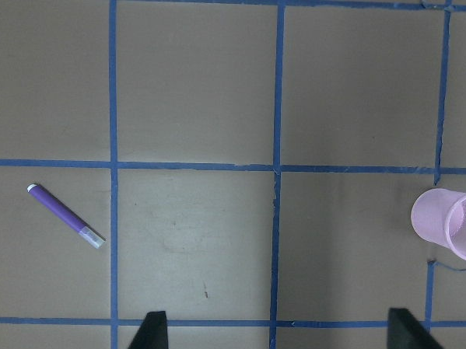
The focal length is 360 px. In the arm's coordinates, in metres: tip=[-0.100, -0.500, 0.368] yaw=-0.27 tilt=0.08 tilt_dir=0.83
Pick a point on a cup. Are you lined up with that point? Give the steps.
Cup: pixel (439, 221)
Going straight down, the gripper lands at: (248, 215)
Offset right in the image ~ 0.240 m
Offset up in the image ~ -0.002 m
Image right, in the arm's axes = (cos(yaw), sin(yaw)) = (cos(-0.27), sin(-0.27)) = (0.964, -0.267)
Image up, in the arm's axes = (-sin(yaw), cos(yaw)) = (0.267, 0.964)
Move = offset right * image right + offset up * image up = 0.240 * (0.964, -0.267) + (-0.002) * (0.267, 0.964) = (0.231, -0.066) m
Target = tip + move = (-0.100, -0.500) + (0.231, -0.066) = (0.131, -0.566) m
Length of the move = sqrt(0.231**2 + (-0.066)**2) = 0.240 m
Lined up (within 0.02 m)? 0.240 >= 0.02, so no
